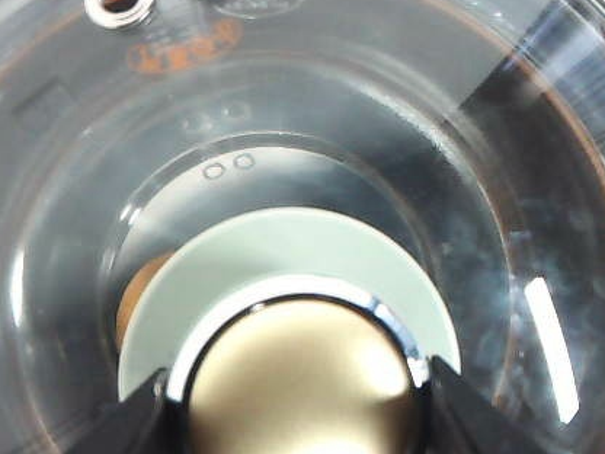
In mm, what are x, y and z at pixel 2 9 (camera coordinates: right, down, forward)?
(-72, -52, 160)

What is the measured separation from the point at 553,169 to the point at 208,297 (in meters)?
0.117

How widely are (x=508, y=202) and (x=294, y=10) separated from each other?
0.096 meters

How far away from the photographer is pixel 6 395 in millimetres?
224

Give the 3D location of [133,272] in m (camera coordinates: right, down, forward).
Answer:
(-0.068, 0.018, 0.265)

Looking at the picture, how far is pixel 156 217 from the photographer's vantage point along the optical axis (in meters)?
0.267

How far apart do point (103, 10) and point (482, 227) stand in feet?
0.501

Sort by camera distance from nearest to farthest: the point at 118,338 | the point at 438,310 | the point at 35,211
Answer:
1. the point at 438,310
2. the point at 35,211
3. the point at 118,338

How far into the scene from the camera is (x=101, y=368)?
265 millimetres

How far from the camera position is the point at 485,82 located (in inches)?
7.47

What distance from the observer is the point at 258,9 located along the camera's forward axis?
0.177 metres

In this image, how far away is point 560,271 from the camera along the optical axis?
0.206 m

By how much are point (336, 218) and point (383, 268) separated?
0.014 metres

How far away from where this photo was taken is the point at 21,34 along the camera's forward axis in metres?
0.164

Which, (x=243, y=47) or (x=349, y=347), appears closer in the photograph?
(x=349, y=347)

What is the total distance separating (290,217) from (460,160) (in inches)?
4.64

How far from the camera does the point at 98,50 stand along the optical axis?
179mm

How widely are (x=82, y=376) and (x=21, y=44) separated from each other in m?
0.140

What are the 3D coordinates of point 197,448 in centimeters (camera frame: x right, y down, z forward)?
(-1.7, 3.5, 10.6)

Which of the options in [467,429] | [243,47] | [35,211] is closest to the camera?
[467,429]

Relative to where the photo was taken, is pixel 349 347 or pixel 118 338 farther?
pixel 118 338

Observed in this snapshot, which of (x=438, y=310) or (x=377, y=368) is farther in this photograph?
(x=438, y=310)

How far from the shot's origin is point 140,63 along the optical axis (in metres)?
0.191
